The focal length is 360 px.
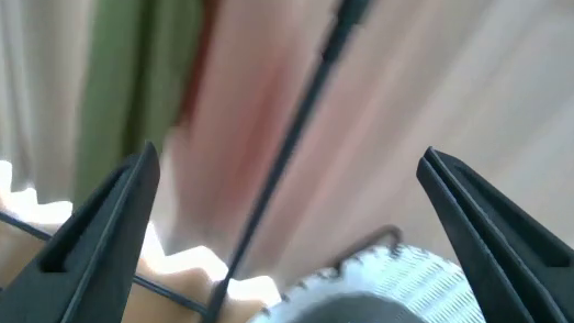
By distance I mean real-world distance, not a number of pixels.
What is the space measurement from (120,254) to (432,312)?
2.314ft

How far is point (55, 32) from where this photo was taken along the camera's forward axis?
2.032ft

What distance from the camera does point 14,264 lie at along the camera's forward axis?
0.746 metres

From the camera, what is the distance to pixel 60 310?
0.078 metres

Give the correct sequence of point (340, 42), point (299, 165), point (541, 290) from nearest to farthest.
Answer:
point (541, 290)
point (340, 42)
point (299, 165)

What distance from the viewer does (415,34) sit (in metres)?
0.592

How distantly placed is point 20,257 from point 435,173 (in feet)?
3.035

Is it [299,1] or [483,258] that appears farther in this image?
[299,1]

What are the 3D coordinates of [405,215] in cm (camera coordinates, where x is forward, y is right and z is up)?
(78.5, 25.5, -11.8)

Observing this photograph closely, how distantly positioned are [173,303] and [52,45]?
0.584 metres

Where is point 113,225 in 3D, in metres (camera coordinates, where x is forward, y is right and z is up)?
(0.106, -0.053, -0.020)

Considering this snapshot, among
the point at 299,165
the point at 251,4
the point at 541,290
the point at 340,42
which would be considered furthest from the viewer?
the point at 299,165

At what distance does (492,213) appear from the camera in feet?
0.391

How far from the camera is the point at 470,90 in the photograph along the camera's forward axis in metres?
0.640

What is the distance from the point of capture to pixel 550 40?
0.573m

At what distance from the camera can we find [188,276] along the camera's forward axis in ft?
2.792

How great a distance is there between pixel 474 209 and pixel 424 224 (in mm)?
703

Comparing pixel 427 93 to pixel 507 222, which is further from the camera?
pixel 427 93

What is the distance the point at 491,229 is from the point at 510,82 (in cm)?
61.3

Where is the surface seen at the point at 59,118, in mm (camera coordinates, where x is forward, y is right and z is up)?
(747, -490, 94)

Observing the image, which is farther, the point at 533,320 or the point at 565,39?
the point at 565,39

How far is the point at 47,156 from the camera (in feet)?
2.714

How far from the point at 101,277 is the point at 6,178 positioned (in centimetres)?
100.1
